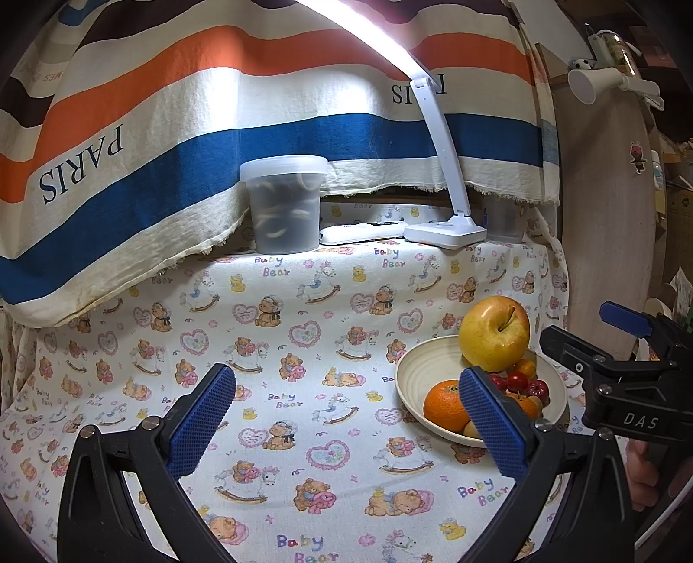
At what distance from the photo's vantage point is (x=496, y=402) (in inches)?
2.80

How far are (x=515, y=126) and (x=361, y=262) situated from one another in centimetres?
29.5

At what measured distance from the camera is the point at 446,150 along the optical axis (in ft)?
1.012

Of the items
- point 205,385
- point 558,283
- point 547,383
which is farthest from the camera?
point 558,283

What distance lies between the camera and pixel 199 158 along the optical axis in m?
0.205

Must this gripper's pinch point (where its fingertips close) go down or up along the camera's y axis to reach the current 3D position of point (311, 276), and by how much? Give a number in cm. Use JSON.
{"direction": "up", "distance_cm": 4.9}

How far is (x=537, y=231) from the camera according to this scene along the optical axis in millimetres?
396

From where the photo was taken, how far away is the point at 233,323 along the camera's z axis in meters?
0.279

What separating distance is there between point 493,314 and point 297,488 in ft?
0.853

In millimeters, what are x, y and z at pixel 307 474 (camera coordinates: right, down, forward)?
(-30, 147, 173)

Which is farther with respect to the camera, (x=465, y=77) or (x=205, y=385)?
(x=465, y=77)

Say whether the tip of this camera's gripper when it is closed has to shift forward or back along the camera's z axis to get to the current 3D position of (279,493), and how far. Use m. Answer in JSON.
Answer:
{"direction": "forward", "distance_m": 0.022}

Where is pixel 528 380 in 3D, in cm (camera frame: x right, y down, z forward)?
(21.2, 10.6, 24.2)

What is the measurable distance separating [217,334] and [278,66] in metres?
0.360

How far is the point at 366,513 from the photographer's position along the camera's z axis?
0.448 ft

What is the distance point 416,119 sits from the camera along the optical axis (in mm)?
359

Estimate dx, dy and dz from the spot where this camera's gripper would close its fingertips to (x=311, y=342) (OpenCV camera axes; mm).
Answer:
(-39, 28, 177)

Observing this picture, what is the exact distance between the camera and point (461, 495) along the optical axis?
0.139 meters

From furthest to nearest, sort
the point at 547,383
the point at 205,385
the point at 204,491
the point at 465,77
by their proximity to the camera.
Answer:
the point at 465,77, the point at 547,383, the point at 204,491, the point at 205,385

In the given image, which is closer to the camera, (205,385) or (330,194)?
(205,385)

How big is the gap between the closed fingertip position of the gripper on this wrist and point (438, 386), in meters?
0.129

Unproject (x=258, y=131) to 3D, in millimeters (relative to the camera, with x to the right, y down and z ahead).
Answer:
(-115, -209, 296)

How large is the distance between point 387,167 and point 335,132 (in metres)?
0.112

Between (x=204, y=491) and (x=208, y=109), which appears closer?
(x=204, y=491)

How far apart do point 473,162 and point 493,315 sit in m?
0.214

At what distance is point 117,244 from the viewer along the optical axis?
0.189 m

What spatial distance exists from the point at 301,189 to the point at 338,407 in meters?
0.235
